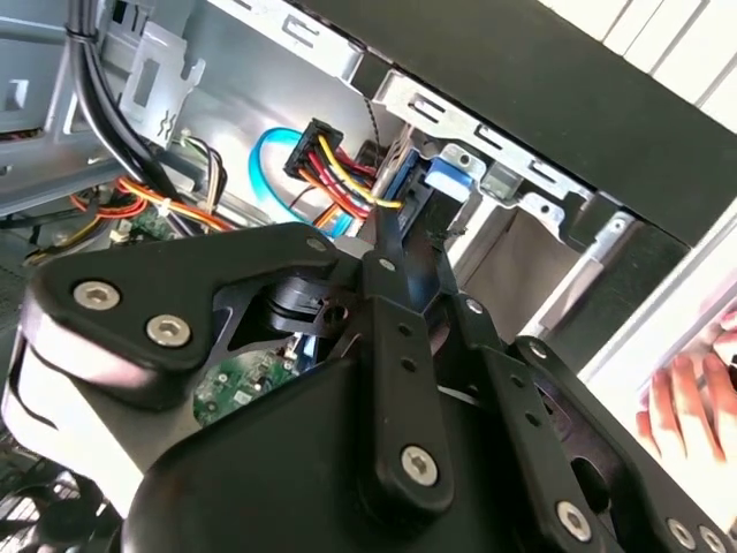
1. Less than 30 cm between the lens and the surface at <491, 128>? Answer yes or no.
yes
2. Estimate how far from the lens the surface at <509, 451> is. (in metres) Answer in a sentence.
Relative to the camera, the surface at <509, 451> sits at a depth of 0.076 m.
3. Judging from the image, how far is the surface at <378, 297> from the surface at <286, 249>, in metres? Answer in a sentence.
The Euclidean distance from the surface at <378, 297> to the surface at <286, 249> measures 0.024 m.
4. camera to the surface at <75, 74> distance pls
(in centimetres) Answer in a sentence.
The surface at <75, 74> lies at roughly 18.8 cm from the camera.
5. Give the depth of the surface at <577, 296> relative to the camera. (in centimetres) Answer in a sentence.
The surface at <577, 296> has a depth from the camera of 17.0 cm.
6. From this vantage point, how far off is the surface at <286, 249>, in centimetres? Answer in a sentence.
From where the picture was taken, the surface at <286, 249> is about 10.3 cm away.
